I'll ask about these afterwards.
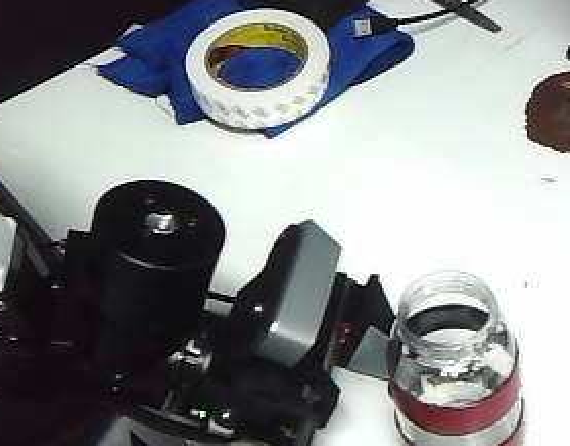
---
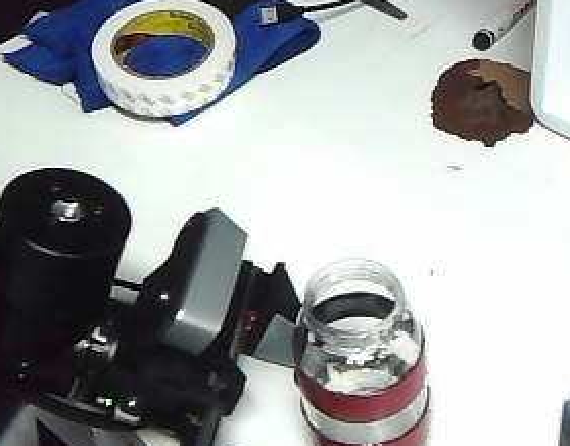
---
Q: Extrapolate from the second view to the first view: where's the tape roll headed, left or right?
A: right
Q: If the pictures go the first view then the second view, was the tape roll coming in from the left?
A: no
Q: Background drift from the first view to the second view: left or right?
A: left
